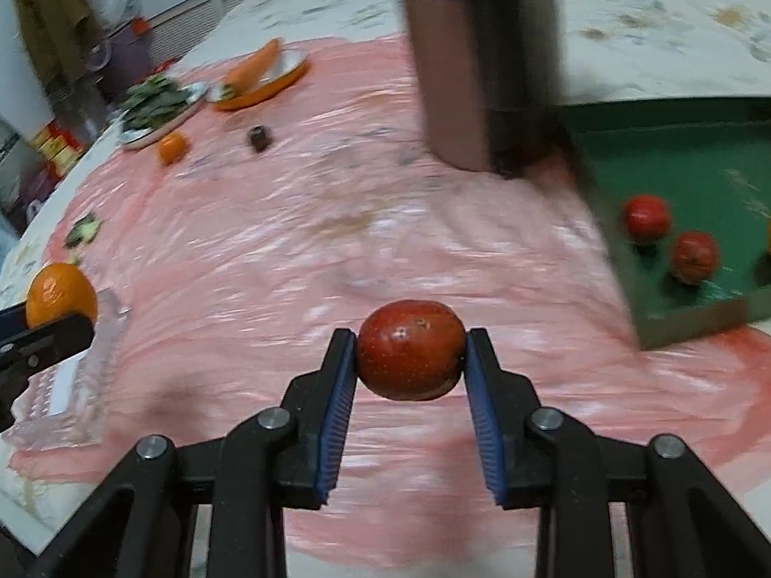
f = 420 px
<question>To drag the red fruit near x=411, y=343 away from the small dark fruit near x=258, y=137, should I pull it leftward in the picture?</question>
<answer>no</answer>
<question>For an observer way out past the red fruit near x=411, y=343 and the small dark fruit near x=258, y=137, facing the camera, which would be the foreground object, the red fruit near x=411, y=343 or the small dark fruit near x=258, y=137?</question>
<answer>the small dark fruit</answer>
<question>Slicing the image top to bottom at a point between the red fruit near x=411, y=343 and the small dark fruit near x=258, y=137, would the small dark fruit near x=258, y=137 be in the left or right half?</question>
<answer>left</answer>
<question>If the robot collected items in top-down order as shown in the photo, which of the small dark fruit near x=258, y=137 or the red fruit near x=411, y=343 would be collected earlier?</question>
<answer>the small dark fruit</answer>
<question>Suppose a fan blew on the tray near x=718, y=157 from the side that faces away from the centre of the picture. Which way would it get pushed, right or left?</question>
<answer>left</answer>
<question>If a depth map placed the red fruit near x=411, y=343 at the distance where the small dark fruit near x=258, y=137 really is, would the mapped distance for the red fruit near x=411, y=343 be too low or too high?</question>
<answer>too high</answer>
